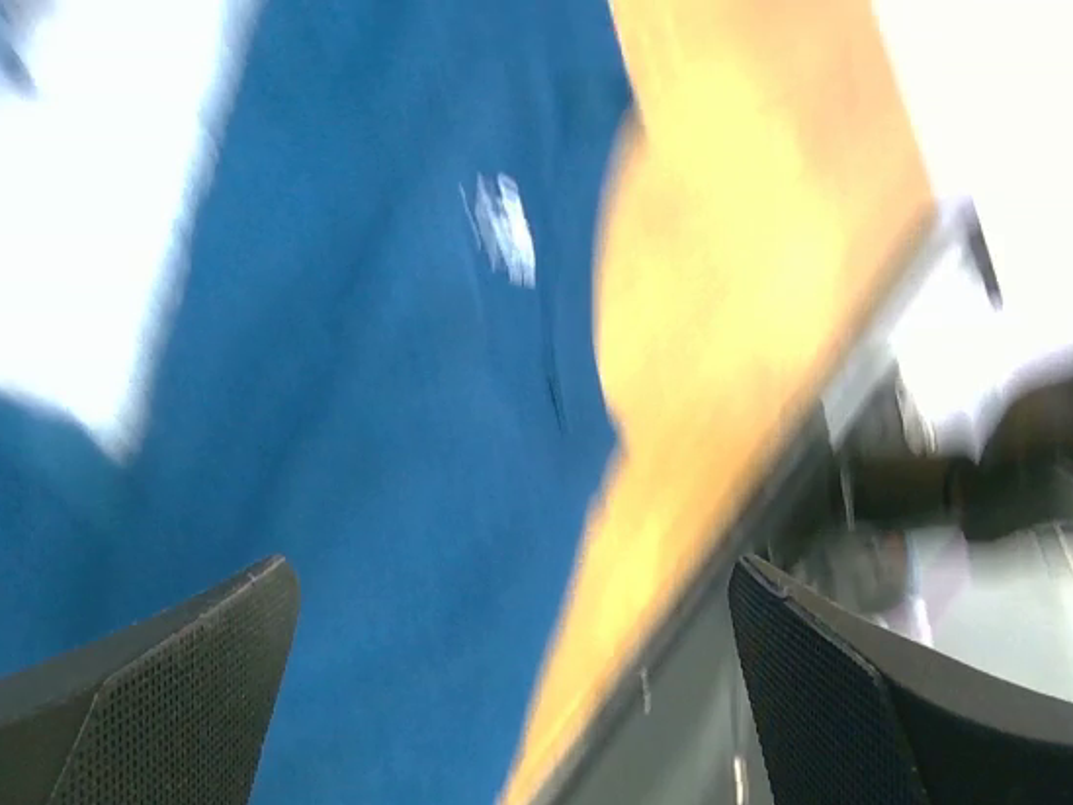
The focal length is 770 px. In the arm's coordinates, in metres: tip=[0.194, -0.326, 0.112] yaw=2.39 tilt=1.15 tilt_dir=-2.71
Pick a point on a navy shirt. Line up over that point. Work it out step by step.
Navy shirt: at (376, 409)
Where the gripper would land: (306, 575)
Gap right in the image ≈ 0.019 m
Gap up in the image ≈ 0.051 m
Image right, in the arm's axes = (cos(yaw), sin(yaw)) = (cos(2.39), sin(2.39)) = (-0.731, 0.683)
Image up, in the arm's axes = (-sin(yaw), cos(yaw)) = (-0.683, -0.731)
Move = gap right · image right + gap up · image up = 0.019 · (-0.731, 0.683) + 0.051 · (-0.683, -0.731) = (-0.049, -0.024) m
Target = tip + move = (0.194, -0.326) + (-0.049, -0.024) = (0.145, -0.350) m
Length of the move = √((-0.049)² + (-0.024)²) = 0.055 m
Lined up before the move (within 0.02 m)? 0.055 ≥ 0.02, so no
